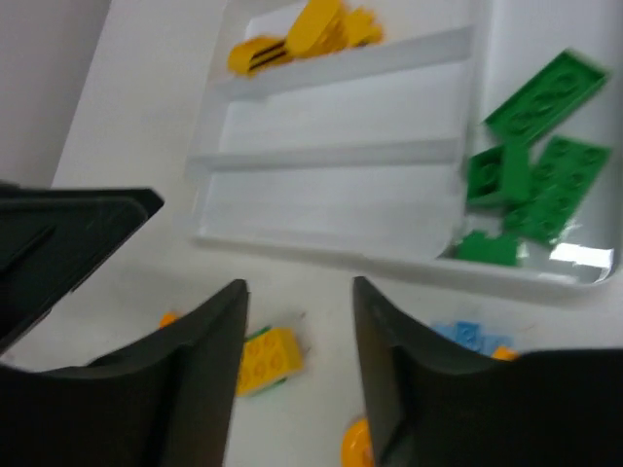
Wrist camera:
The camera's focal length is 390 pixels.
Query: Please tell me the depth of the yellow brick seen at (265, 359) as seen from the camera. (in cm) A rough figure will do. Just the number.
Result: 27
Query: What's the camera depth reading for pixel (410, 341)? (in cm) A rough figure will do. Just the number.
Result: 8
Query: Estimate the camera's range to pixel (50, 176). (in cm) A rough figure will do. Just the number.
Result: 68
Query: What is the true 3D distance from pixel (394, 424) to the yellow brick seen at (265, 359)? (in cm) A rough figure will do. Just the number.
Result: 23
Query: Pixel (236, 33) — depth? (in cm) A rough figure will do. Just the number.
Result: 42
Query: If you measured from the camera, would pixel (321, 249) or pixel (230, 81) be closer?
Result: pixel (321, 249)
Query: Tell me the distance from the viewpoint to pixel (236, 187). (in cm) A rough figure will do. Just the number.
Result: 38
